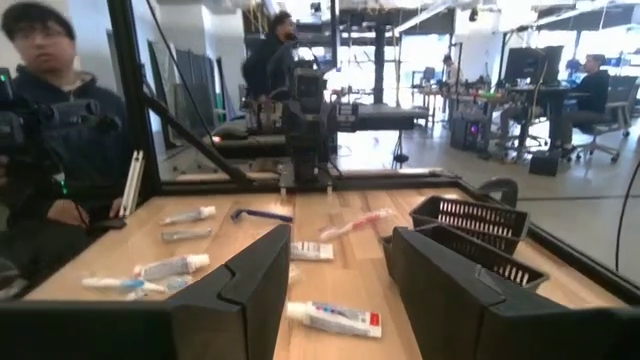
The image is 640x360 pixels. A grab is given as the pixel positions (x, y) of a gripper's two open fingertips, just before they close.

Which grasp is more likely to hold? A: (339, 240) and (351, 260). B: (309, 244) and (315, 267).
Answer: B

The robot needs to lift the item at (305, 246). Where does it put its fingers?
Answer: [[291, 253], [339, 249]]

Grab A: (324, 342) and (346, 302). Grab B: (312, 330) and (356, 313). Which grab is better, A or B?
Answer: A

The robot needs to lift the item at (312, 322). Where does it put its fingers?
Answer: [[329, 339], [340, 305]]

